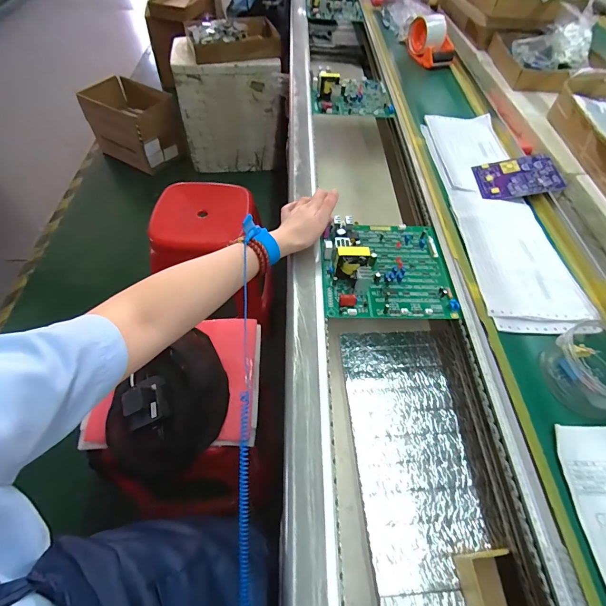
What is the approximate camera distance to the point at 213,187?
104.8 cm

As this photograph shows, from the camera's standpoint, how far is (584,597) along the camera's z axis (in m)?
0.295

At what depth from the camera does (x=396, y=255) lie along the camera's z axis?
0.536 metres

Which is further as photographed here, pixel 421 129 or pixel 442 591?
pixel 421 129

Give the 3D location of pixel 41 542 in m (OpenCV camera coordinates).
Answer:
(-0.176, 0.161, 0.238)

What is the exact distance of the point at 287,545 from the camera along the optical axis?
12.62 inches

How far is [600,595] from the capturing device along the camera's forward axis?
11.70 inches

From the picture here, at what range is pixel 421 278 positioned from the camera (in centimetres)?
51.1

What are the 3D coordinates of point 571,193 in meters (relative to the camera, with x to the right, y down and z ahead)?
(0.475, -0.195, 0.626)

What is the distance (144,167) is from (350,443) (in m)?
1.876

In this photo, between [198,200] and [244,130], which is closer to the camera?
[198,200]

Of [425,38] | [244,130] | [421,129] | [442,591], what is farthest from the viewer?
[244,130]

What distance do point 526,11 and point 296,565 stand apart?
118.6 centimetres

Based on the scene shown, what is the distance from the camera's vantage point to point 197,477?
2.123 ft

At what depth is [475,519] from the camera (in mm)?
423

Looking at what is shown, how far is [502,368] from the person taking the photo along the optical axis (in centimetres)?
41.5

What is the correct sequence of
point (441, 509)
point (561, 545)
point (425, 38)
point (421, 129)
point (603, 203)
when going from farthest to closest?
point (425, 38), point (421, 129), point (603, 203), point (441, 509), point (561, 545)

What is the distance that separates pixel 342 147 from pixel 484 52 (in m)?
0.422

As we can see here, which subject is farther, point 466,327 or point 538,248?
point 538,248

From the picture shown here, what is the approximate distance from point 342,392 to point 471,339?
18.6 cm

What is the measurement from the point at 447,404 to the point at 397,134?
57.8cm

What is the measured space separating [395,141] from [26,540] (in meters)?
0.839

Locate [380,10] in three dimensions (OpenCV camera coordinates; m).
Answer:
(0.246, -0.931, 1.124)
